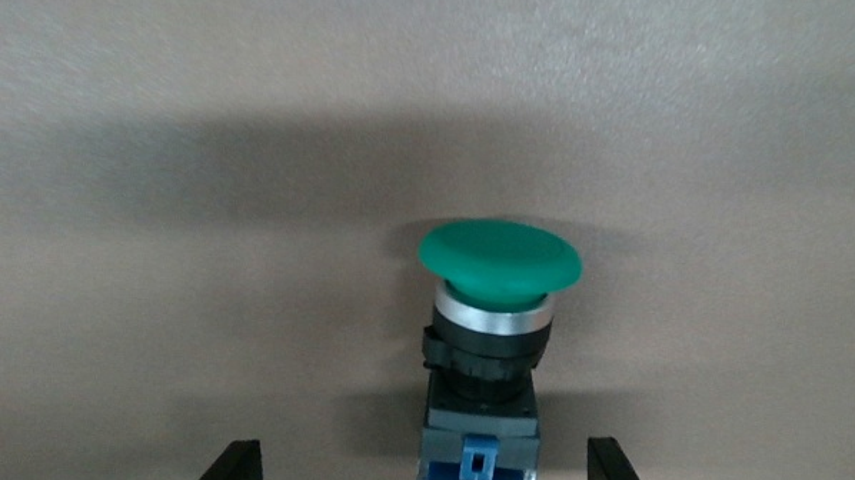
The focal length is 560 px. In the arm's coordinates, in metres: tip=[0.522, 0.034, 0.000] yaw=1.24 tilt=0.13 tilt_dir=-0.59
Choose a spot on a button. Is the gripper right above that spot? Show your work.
Button: pixel (483, 375)
Spot straight below the gripper: (424, 449)
Offset right in the image ≈ 0.017 m
Offset up in the image ≈ 0.036 m
Image right, in the arm's axes = (cos(yaw), sin(yaw)) = (cos(1.24), sin(1.24)) = (0.325, 0.946)
Image up, in the arm's axes = (-sin(yaw), cos(yaw)) = (-0.946, 0.325)
Move = offset right · image right + offset up · image up = 0.017 · (0.325, 0.946) + 0.036 · (-0.946, 0.325) = (-0.029, 0.028) m
Goal = tip + move = (0.522, 0.034) + (-0.029, 0.028) = (0.493, 0.062) m
Length of the move = √((-0.029)² + 0.028²) = 0.040 m
Lined up (within 0.02 m)? 0.040 ≥ 0.02, so no
